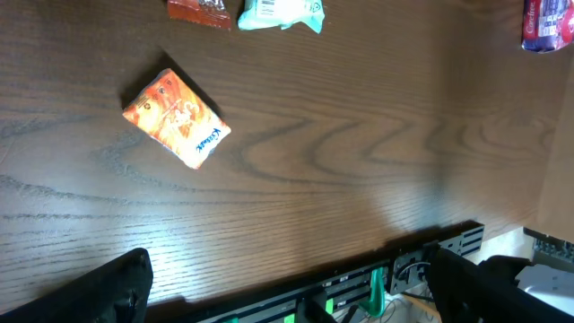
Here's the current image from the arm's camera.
Prompt: Determine the length of the orange box at pixel 168,111. Report lengths in cm.
Response: Approximately 7.3 centimeters.

Prompt: width of the orange box at pixel 168,111 (cm)?
Response: Approximately 4.8 centimeters.

Prompt: Where along the depth axis is the orange box at pixel 168,111, counting from the camera (cm)?
Response: Approximately 23.3 centimeters.

